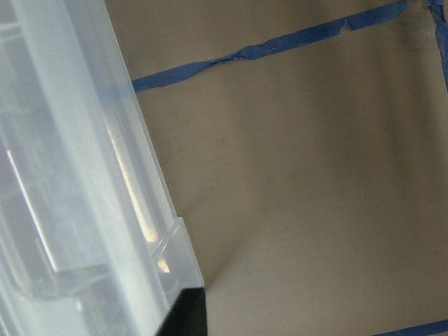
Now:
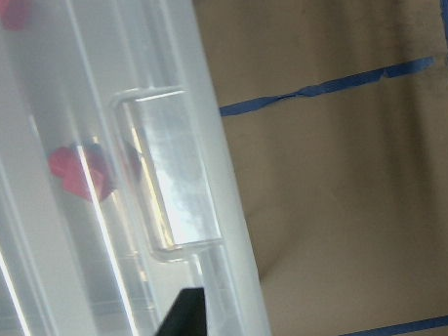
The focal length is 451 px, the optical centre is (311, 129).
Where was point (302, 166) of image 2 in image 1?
[248, 148]
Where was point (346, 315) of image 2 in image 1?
[315, 325]
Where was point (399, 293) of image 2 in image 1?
[378, 298]
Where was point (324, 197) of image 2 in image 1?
[278, 186]
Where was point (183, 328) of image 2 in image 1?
on the gripper
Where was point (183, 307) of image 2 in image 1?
on the gripper
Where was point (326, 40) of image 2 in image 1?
out of view
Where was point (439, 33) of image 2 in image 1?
out of view
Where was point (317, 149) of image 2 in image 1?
[266, 127]
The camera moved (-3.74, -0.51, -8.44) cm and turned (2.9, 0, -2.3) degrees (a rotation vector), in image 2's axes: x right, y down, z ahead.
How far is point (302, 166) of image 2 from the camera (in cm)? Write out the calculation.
In image 1: (248, 148)
Lens distortion: small
With the camera's turn undone = (248, 148) rotated by (-2.9, 0, 2.3) degrees = (247, 168)
Parallax in x = 247 - 302 = -55 px
Pixels from centre = 247 - 311 = -64 px
Depth = (focal length · move right - pixels from centre · move ahead) / parallax = (451 · (-3.74) - (-64) · (-8.44)) / (-55) = (-1686.74 - 540.16) / (-55) = -2226.9 / (-55) = 40.5 cm
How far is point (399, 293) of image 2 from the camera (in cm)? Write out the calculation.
In image 1: (378, 298)
Lens distortion: small
With the camera's turn undone = (378, 298) rotated by (-2.9, 0, 2.3) degrees = (372, 327)
Parallax in y = 327 - 293 = 34 px
Pixels from centre = 327 - 129 = 198 px
Depth = (focal length · move down - pixels from centre · move ahead) / parallax = (451 · (-0.51) - 198 · (-8.44)) / 34 = (-230.01 - (-1671.12)) / 34 = 1441.11 / 34 = 42.4 cm
